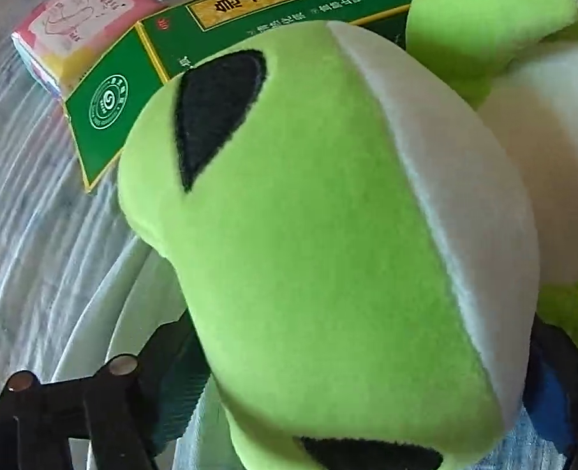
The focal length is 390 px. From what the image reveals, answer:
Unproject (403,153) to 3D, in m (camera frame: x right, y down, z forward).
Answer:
(0.020, -0.014, 0.064)

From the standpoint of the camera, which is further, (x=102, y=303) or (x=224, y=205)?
(x=102, y=303)

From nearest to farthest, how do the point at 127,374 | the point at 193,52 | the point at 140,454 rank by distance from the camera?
the point at 140,454
the point at 127,374
the point at 193,52

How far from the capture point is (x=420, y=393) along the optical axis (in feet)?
0.215

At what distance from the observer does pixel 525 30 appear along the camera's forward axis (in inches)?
3.34

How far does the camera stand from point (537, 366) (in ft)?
0.245

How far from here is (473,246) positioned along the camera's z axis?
0.065m

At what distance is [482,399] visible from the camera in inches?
2.59

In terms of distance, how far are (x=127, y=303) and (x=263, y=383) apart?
0.322ft

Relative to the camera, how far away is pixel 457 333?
2.52 inches

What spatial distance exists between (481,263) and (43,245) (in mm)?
181

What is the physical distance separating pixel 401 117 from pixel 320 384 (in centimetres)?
5.1

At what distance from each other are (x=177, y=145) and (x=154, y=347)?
0.048m

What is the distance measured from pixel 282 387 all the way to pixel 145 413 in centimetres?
3.2

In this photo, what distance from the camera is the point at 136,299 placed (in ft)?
0.498

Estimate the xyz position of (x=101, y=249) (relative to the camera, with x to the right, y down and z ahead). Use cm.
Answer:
(-8.4, 0.9, 16.2)

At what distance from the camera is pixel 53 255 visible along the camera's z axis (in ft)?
0.526

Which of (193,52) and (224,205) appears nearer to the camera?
(224,205)

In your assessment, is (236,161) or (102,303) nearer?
(236,161)

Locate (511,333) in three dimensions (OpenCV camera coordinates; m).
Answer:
(0.043, 0.021, 0.067)

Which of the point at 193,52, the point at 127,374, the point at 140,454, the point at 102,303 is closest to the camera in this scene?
the point at 140,454

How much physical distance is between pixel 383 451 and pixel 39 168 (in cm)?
20.1

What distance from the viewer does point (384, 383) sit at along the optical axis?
0.217 ft
